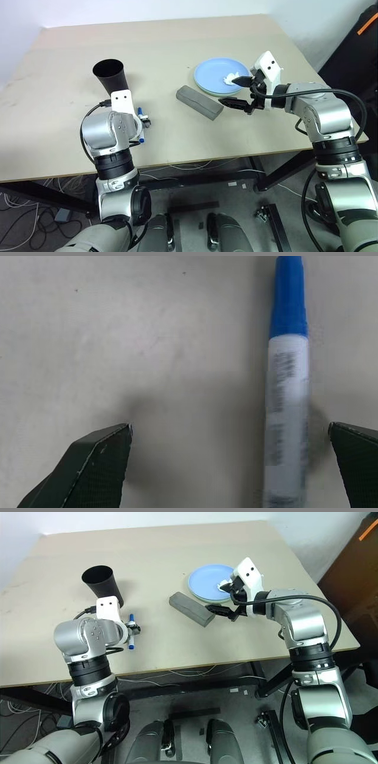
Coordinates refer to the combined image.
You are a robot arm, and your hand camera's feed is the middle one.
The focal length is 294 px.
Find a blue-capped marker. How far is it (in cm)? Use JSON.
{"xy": [285, 429], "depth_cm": 9.5}
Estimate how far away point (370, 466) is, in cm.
7.6
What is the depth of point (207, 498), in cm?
10.0
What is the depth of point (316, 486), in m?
0.099
